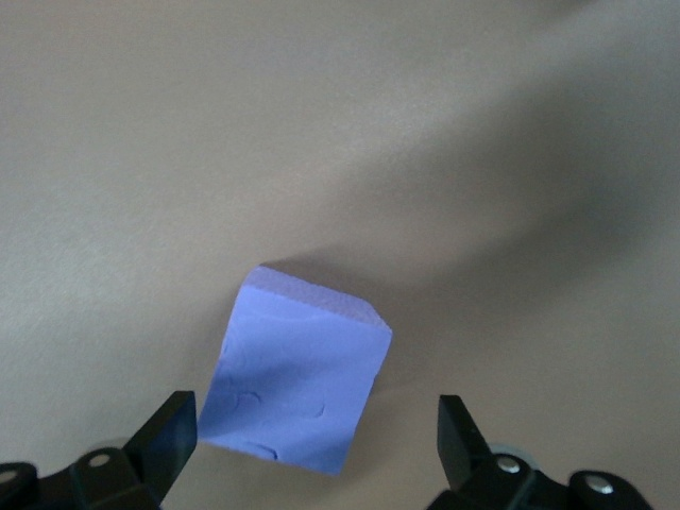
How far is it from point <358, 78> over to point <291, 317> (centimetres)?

12.1 cm

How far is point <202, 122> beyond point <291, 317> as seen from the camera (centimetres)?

4.4 cm

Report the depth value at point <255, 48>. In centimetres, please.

19.1 cm

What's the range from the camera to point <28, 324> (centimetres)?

19.2 cm

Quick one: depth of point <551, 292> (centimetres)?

21.8 cm

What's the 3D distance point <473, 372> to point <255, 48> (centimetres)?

19.4 cm

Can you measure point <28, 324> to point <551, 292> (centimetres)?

26.1 cm

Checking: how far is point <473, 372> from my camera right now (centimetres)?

21.8 cm

